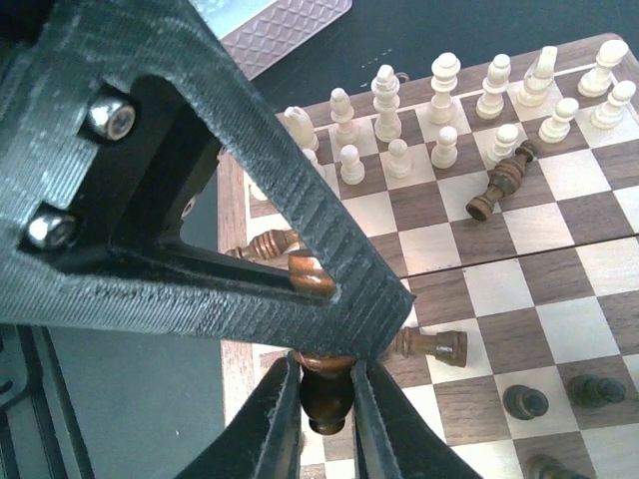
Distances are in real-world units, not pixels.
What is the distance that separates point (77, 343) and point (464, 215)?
0.28 m

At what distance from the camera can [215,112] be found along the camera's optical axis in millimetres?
63

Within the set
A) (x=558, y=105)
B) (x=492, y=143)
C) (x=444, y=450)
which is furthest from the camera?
(x=492, y=143)

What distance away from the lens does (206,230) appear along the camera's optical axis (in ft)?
0.96

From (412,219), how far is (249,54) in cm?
20.2

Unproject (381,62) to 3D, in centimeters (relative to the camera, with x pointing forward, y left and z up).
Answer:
(32.3, -5.5, 14.8)

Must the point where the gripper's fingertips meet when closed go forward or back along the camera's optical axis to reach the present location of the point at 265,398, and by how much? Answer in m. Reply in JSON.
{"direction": "back", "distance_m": 0.027}

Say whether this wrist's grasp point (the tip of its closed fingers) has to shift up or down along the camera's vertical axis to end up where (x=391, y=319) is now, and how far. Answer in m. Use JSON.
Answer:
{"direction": "up", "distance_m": 0.018}

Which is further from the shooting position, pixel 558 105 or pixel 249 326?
pixel 558 105

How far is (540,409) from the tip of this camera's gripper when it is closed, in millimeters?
122

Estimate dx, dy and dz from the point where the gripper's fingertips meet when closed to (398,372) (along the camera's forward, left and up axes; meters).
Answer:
(0.111, -0.041, -0.037)

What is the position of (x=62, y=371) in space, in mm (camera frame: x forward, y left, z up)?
(274, 179, -93)

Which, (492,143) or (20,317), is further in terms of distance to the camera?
(492,143)

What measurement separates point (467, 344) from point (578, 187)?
11.4 cm

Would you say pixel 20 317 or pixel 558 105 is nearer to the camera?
pixel 20 317

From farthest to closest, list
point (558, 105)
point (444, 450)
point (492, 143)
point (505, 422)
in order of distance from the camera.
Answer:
point (492, 143)
point (558, 105)
point (505, 422)
point (444, 450)

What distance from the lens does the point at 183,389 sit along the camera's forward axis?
0.25 m

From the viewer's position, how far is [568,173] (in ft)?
0.75

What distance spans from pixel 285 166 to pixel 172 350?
0.762 feet

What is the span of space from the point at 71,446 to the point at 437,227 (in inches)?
10.74

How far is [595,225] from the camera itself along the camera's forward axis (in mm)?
214

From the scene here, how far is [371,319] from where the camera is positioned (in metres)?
0.08

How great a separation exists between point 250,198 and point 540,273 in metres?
0.18

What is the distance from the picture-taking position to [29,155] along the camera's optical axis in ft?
0.19

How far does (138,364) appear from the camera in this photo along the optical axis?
0.26 metres

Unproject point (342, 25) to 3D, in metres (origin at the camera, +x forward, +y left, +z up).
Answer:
(0.349, -0.025, 0.194)

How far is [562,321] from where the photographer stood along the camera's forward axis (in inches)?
7.85
